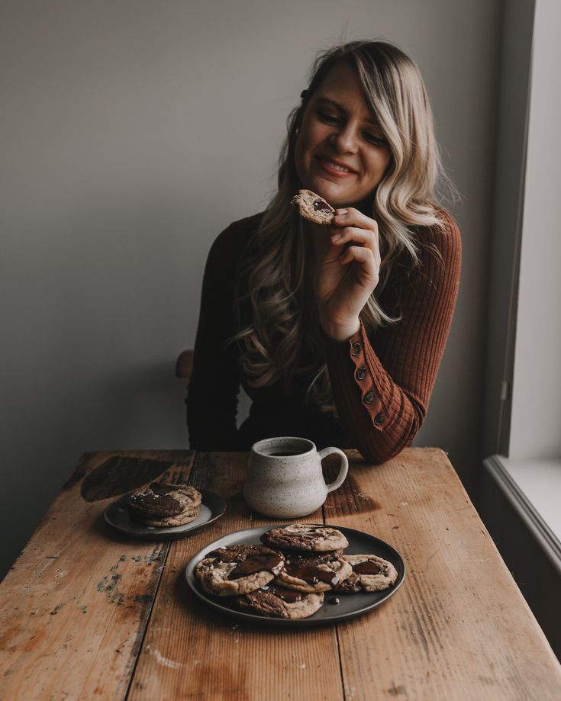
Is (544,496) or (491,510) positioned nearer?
(544,496)

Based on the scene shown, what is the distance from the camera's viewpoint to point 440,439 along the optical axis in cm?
200

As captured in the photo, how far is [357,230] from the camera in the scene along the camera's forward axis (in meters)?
1.16

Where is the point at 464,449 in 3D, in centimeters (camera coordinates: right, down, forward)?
(55, 30, 200)

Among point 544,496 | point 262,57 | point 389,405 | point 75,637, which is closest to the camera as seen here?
point 75,637

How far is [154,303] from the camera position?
1929 mm

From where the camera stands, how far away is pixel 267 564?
0.80 m

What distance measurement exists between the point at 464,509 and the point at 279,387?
2.00 ft

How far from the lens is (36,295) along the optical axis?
1911mm

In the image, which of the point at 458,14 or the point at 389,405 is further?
the point at 458,14

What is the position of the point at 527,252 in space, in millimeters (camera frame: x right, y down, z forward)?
(613, -242, 1654)

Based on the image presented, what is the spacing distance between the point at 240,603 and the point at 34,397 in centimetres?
141

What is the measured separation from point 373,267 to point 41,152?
1.12 meters

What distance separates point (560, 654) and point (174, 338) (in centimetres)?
125

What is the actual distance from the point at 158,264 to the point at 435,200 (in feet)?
2.58

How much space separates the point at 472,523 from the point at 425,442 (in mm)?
1017

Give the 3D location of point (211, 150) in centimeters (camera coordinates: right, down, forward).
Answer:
(-19, -55, 184)

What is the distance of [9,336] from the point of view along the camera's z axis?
6.33 ft

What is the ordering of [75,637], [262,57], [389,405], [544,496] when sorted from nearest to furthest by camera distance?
[75,637] < [389,405] < [544,496] < [262,57]

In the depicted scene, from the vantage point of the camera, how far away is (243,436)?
1.65 metres

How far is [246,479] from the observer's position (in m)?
1.04

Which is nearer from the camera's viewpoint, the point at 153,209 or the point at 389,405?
the point at 389,405

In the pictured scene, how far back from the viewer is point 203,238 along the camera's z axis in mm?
1902
